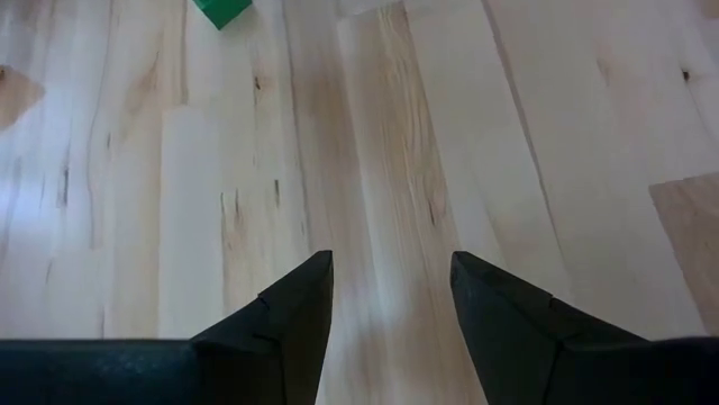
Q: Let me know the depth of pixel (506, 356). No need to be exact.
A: It's about 75 mm away.
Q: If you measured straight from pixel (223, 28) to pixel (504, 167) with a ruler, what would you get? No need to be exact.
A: I'd say 215 mm.
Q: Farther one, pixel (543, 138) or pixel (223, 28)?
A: Pixel (223, 28) sits farther back.
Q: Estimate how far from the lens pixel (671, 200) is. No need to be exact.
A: I'd say 160 mm.
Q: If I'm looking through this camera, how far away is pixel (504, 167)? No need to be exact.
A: Estimated at 183 mm.
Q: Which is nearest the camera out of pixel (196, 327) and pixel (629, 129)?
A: Pixel (629, 129), I think.
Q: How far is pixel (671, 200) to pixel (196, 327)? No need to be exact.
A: roughly 244 mm
